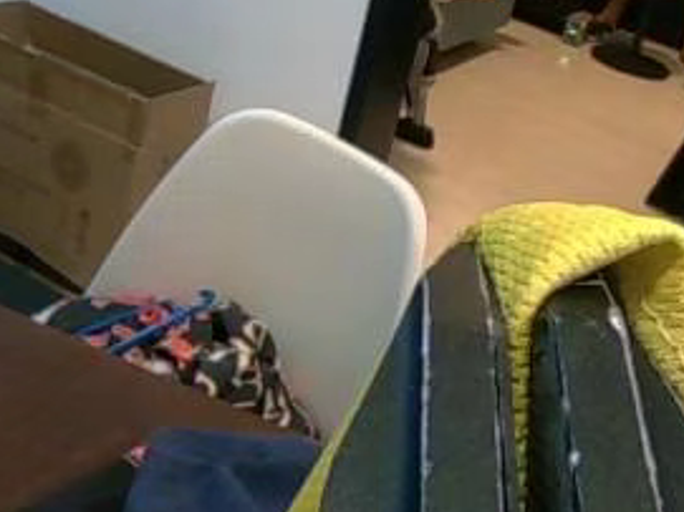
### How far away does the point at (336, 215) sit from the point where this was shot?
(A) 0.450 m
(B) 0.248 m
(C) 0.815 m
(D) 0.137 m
(C)

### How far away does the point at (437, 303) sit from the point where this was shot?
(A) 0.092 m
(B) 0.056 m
(A)

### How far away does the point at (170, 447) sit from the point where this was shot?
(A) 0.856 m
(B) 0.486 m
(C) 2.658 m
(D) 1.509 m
(B)

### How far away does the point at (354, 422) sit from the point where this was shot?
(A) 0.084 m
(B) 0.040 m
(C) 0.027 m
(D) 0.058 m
(A)

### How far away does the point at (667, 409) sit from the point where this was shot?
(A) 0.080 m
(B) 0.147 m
(A)

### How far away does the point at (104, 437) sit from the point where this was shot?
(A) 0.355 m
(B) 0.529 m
(B)

